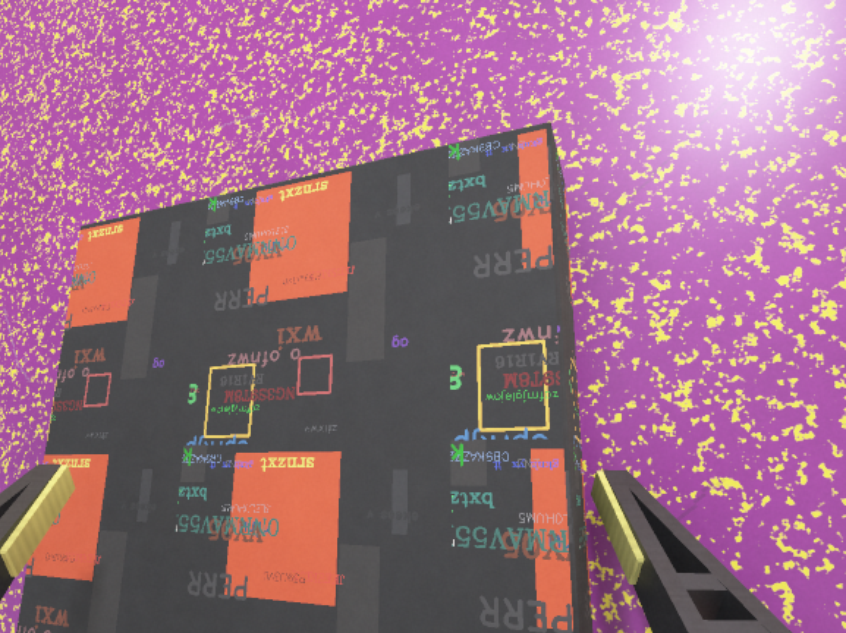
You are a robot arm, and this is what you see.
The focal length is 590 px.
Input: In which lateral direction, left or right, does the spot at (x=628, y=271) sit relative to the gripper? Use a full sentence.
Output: Compared with the jaws, the spot at (x=628, y=271) is off to the right.
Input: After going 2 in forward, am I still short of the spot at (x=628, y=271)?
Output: no
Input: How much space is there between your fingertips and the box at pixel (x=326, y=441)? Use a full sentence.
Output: The gap between the jaw tips and the box at pixel (x=326, y=441) is about 0.7 cm.
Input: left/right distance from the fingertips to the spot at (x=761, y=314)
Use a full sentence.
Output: The left/right displacement of the spot at (x=761, y=314) relative to the tool tip is 8.3 cm right.
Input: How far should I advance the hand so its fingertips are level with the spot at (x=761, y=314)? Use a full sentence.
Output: The spot at (x=761, y=314) lies ahead of the gripper tips, along the gripper axis, by 1.8 cm.
